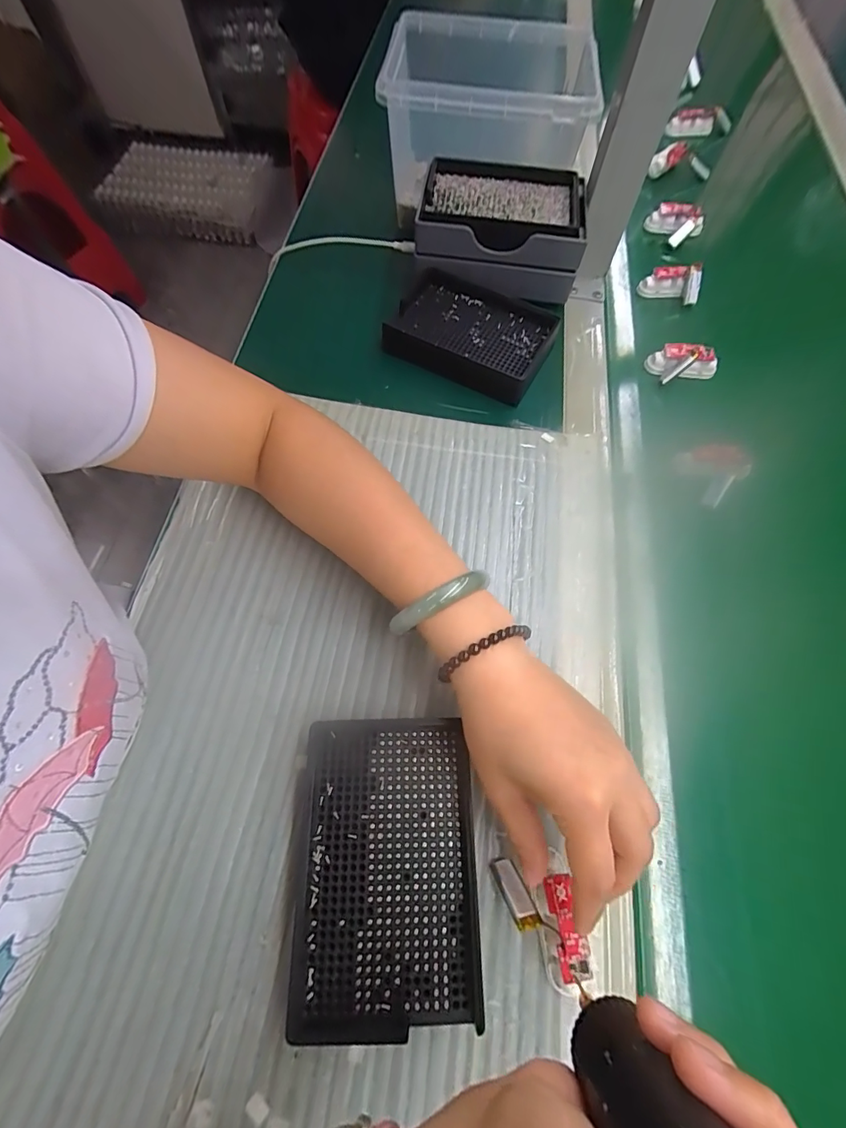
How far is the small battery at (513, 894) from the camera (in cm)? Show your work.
Endpoints: (498, 857), (533, 929)
Physical size: about 4.2 cm
Apparent size = sqrt((533 - 498)^2 + (929 - 857)^2) = 80 px
Focal length: about 450 px
Depth = focal length * physical size / apparent size = 450 * 4.2 / 80 = 23.6 cm
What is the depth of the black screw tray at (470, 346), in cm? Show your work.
Endpoints: (400, 301), (543, 363)
Physical size: about 14.3 cm
Apparent size = sqrt((543 - 400)^2 + (363 - 301)^2) = 156 px
Depth = focal length * physical size / apparent size = 450 * 14.3 / 156 = 41.2 cm
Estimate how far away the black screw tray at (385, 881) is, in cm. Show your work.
Endpoints: (375, 720), (385, 1044)
Physical size: about 17.7 cm
Apparent size = sqrt((385 - 375)^2 + (1044 - 720)^2) = 324 px
Depth = focal length * physical size / apparent size = 450 * 17.7 / 324 = 24.6 cm
